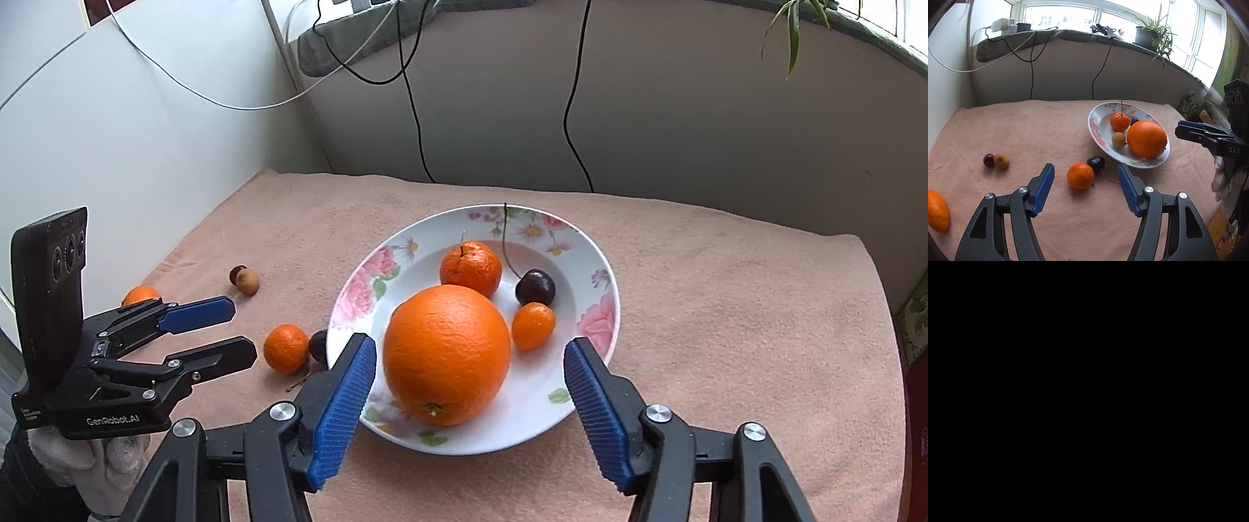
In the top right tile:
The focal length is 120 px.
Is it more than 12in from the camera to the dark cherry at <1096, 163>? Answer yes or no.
no
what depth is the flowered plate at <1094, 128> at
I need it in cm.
22.1cm
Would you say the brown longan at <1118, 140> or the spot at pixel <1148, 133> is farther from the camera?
the brown longan at <1118, 140>
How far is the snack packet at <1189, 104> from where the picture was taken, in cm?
60.5cm
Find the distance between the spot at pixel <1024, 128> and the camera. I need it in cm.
22.6cm
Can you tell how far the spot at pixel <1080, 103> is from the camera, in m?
0.321m
